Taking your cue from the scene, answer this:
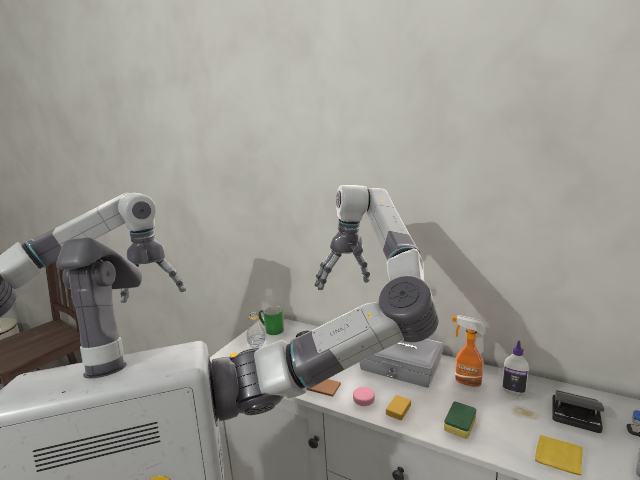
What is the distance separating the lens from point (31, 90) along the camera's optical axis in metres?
2.173

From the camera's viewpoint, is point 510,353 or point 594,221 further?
point 510,353

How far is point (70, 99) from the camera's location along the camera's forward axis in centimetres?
203.4

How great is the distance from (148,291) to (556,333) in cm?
192.0

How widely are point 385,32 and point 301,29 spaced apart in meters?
0.299

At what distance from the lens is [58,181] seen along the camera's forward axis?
7.547 feet

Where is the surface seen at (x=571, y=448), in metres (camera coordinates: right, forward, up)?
(0.634, 1.007, -0.526)

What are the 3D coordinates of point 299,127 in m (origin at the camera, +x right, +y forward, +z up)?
(-0.074, 1.448, 0.408)

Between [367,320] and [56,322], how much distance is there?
2.585m

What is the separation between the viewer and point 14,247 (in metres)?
0.932

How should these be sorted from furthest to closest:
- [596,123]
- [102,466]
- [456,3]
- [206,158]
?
1. [206,158]
2. [456,3]
3. [596,123]
4. [102,466]

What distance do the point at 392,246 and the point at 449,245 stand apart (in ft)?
1.622

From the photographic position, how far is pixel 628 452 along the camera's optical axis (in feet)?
3.253

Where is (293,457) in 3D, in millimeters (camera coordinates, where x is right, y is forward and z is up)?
(-91, 1370, -746)

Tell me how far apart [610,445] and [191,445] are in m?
1.030

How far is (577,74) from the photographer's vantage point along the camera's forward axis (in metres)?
1.020

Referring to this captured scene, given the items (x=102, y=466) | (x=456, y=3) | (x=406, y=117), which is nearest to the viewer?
(x=102, y=466)

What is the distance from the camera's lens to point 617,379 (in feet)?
3.868

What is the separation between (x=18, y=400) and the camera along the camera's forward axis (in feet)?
2.041

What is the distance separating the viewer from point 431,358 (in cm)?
127.2

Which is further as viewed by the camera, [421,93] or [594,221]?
[421,93]

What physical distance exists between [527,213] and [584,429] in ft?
1.973

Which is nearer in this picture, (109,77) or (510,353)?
(510,353)
